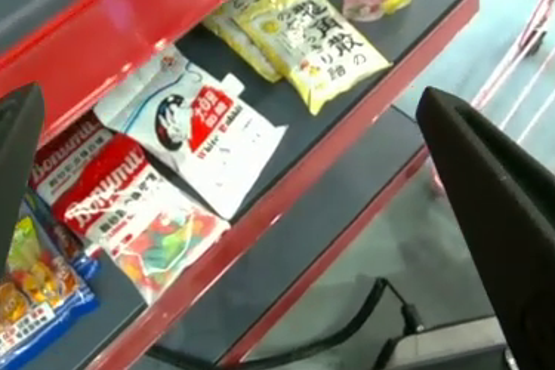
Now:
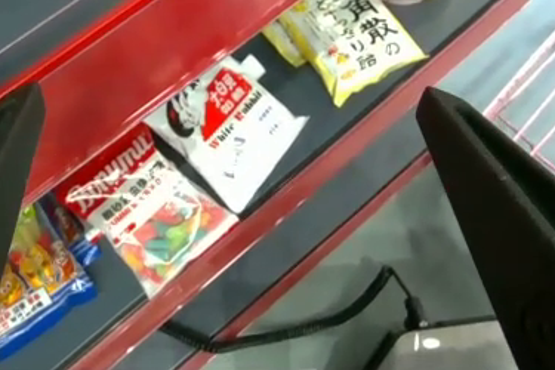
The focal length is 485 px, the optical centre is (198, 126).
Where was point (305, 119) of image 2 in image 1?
[285, 128]
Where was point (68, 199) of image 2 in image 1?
[67, 215]
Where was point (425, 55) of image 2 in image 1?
[389, 63]
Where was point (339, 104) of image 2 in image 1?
[315, 112]
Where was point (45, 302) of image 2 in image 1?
[48, 316]
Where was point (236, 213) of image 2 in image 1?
[226, 220]
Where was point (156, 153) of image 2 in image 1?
[147, 166]
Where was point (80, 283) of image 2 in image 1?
[82, 295]
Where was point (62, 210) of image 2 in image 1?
[62, 229]
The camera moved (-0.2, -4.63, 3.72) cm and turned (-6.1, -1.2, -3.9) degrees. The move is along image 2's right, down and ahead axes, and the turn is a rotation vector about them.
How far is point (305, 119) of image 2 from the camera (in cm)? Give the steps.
Same point in image 1: (285, 128)
Lens distortion: small
With the camera's turn undone = (285, 128) rotated by (6.1, 1.2, 3.9) degrees = (297, 82)
Shift in y = 82 - 119 = -37 px
Pixels from centre = 82 - 126 = -44 px
Depth = (focal length * move down - pixels from centre * move ahead) / shift = (485 * (-4.63) - (-44) * 3.72) / (-37) = (-2245.55 - (-163.68)) / (-37) = -2081.87 / (-37) = 56.3 cm
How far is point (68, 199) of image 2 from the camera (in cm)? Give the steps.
Same point in image 1: (67, 215)
Lens distortion: small
With the camera's turn undone = (67, 215) rotated by (6.1, 1.2, 3.9) degrees = (76, 154)
Shift in y = 154 - 199 = -45 px
Pixels from centre = 154 - 126 = 28 px
Depth = (focal length * move down - pixels from centre * move ahead) / shift = (485 * (-4.63) - 28 * 3.72) / (-45) = (-2245.55 - 104.16) / (-45) = -2349.71 / (-45) = 52.2 cm
